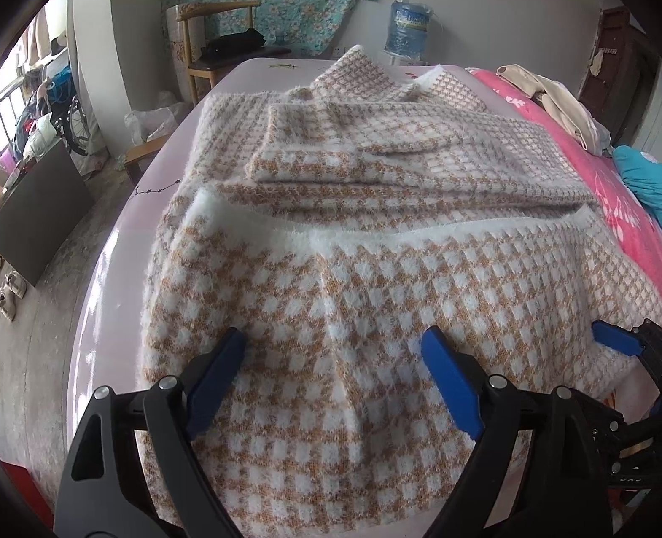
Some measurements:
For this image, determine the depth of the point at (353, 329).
11.1 centimetres
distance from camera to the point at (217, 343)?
9.5 centimetres
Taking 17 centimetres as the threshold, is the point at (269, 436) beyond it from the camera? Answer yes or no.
No
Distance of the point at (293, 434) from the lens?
9.3 centimetres
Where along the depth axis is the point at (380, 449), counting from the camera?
8.6 centimetres
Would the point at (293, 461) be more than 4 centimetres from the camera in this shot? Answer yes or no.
Yes
